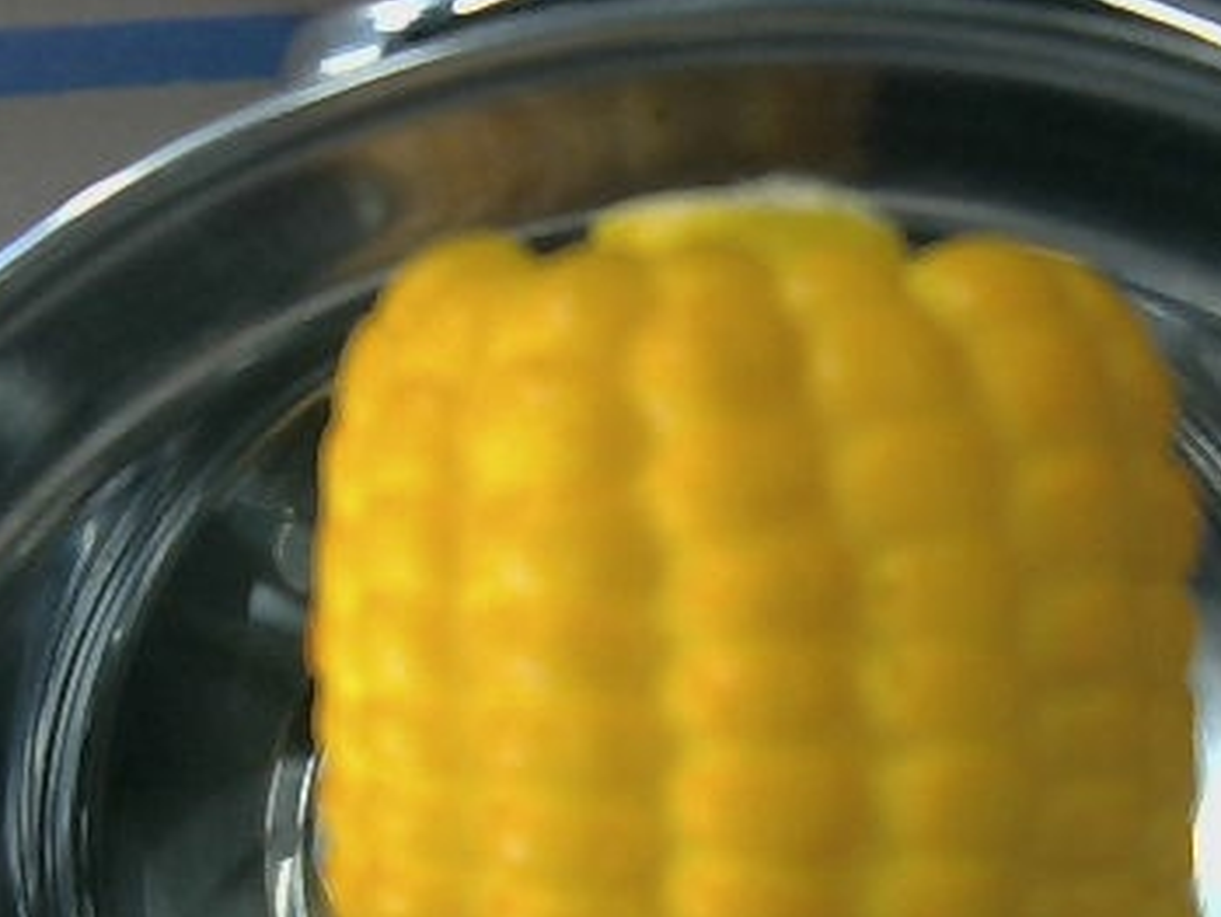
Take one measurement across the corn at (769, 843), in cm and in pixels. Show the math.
Actual size ≈ 5.0 cm
Edge pixels: (329, 843), (1187, 843)
Size in the image = 1187 - 329 = 858 px
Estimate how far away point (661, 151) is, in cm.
13.2
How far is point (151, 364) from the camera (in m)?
0.142
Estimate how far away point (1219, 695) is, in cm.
22.8
